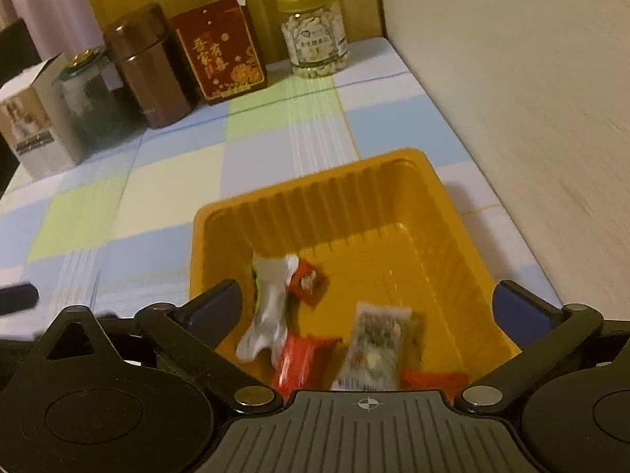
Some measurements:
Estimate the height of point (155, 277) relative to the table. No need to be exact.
around 0 inches
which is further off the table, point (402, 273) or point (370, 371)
point (370, 371)
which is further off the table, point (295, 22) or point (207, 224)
point (295, 22)
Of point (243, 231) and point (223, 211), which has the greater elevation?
point (223, 211)
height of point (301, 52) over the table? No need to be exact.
around 2 inches
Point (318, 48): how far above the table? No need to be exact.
around 2 inches
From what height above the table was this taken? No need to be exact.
around 11 inches
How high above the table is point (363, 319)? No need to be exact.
around 1 inch
